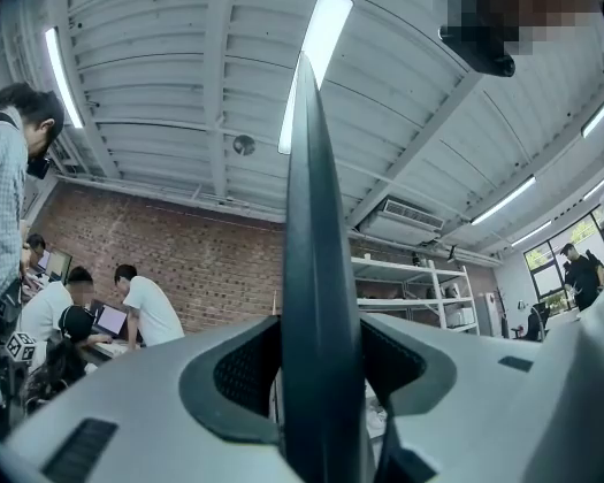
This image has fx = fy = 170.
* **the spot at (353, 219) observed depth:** 2.6 metres
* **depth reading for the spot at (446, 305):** 2.3 metres
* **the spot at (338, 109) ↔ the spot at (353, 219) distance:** 1.6 metres
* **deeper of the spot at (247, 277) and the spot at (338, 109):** the spot at (247, 277)
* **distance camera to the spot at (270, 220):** 2.5 metres
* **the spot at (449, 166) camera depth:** 1.7 metres
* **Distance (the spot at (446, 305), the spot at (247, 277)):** 3.2 metres
